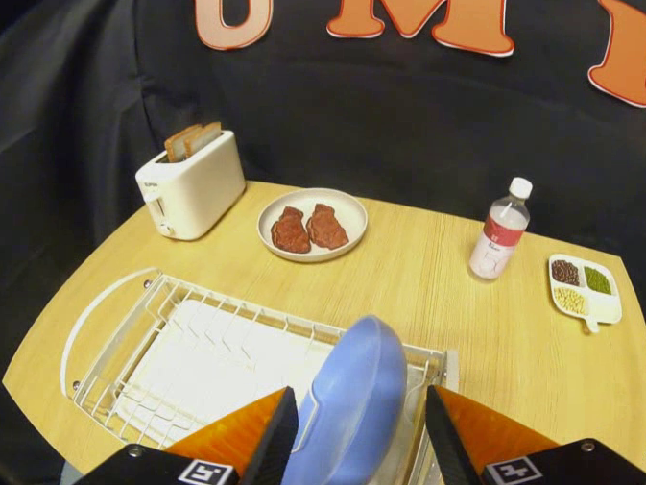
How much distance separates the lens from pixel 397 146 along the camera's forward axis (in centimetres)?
59.1

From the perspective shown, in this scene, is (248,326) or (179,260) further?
(179,260)

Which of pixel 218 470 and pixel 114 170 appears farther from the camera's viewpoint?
pixel 114 170

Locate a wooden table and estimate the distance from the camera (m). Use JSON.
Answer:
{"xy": [504, 358], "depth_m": 0.322}

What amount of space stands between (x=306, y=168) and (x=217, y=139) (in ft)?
0.791

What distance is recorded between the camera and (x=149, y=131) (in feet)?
2.651

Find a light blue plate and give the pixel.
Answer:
[351, 417]

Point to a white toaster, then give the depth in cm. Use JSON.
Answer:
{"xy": [192, 184], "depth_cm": 49.1}

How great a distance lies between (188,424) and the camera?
285 millimetres

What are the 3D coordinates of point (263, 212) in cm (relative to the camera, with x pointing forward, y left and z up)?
(54.9, 10.6, 6.1)

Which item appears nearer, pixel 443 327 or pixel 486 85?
pixel 443 327

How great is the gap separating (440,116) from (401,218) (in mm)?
235

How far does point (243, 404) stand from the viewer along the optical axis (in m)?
0.307

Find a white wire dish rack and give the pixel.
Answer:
(169, 328)

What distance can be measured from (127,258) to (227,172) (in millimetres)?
276

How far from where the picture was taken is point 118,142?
736mm

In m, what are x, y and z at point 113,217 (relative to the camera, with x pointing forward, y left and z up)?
(0.831, 0.663, 0.103)

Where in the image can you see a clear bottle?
(499, 228)

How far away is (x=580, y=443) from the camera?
0.050m

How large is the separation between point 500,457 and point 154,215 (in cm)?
58.9

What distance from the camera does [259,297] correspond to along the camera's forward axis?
1.431 feet

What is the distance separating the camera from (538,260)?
0.447m
